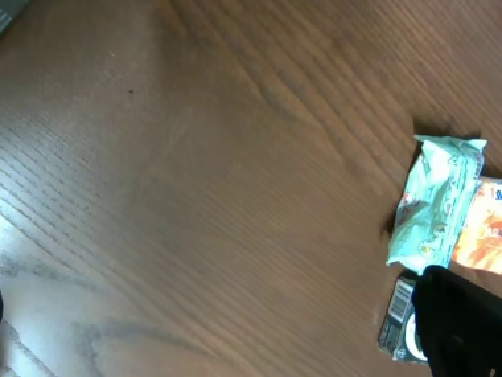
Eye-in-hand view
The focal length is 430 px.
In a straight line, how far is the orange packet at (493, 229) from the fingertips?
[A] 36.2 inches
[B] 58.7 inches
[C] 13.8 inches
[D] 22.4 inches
C
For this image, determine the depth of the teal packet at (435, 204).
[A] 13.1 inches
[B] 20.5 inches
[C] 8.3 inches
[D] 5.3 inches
A
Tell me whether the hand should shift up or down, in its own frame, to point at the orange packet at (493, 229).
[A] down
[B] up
A
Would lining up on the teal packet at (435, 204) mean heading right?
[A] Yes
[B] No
A
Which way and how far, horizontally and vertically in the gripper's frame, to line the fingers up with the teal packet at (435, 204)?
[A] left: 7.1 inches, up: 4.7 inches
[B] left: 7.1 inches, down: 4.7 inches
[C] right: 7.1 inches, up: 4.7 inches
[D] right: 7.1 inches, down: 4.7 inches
D
